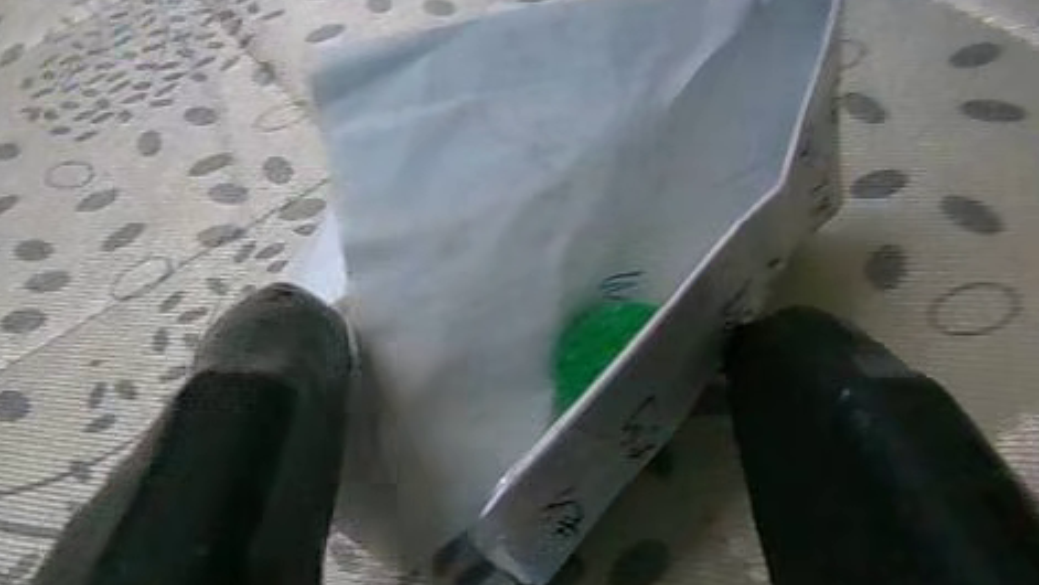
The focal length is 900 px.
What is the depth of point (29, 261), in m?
0.154
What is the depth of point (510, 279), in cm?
10.7
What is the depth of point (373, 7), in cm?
18.7
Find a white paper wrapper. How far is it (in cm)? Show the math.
Location: (543, 162)
Endpoints: (566, 557), (572, 6)
Size in the image = sqrt((572 - 566)^2 + (557 - 6)^2) = 551 px
True size: about 6.9 cm
Depth = focal length * true size / size in the image = 900 * 6.9 / 551 = 11.3 cm
